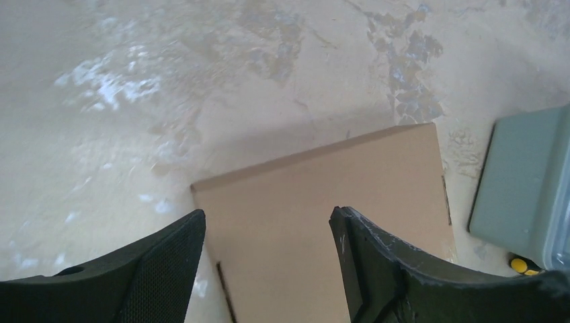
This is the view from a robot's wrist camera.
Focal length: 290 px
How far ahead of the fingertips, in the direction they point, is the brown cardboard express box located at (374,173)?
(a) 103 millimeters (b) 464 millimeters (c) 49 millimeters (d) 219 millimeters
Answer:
a
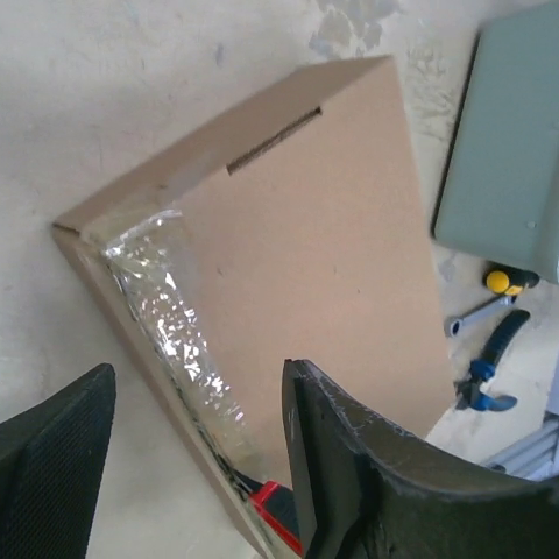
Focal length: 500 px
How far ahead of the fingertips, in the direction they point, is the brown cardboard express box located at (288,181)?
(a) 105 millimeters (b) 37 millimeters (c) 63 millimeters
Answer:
a
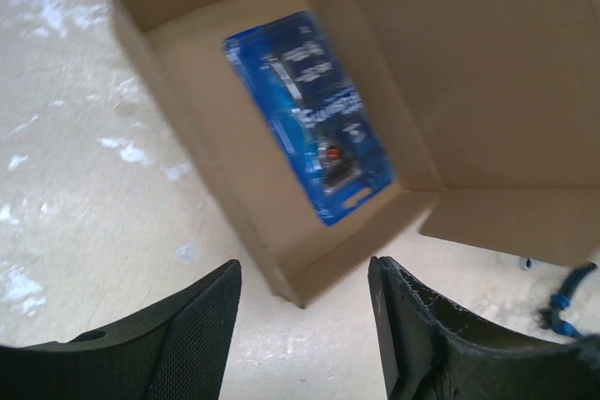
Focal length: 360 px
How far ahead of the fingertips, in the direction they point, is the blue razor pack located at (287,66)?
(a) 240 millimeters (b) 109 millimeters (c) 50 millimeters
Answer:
a
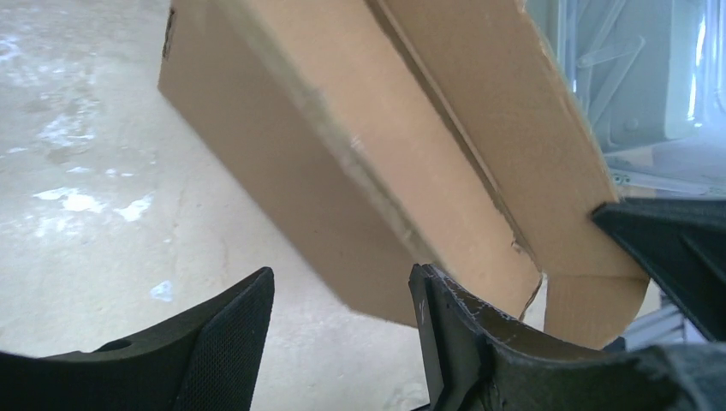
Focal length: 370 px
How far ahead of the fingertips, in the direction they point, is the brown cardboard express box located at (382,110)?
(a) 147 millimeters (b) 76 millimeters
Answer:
b
